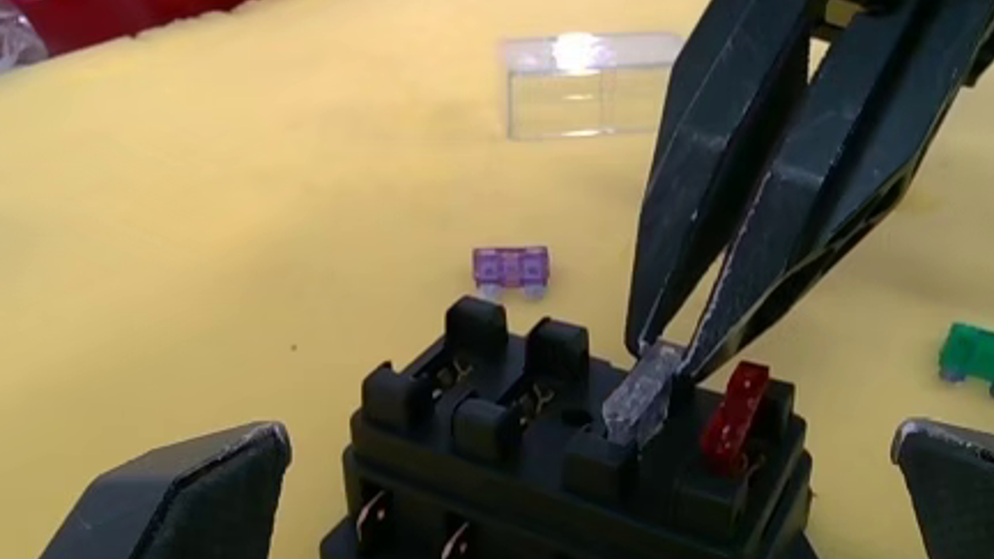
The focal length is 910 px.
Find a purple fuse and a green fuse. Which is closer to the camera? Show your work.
Purple fuse: at (511, 265), depth ≈ 22.5 cm
Green fuse: at (990, 355), depth ≈ 18.5 cm
Depths: 18.5 < 22.5
Answer: green fuse
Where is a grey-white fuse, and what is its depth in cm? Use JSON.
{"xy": [643, 394], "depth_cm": 13.0}
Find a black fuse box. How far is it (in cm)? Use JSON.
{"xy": [564, 532], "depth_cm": 12.6}
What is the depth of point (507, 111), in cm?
30.7
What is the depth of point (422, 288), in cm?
22.8
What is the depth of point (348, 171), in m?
0.29
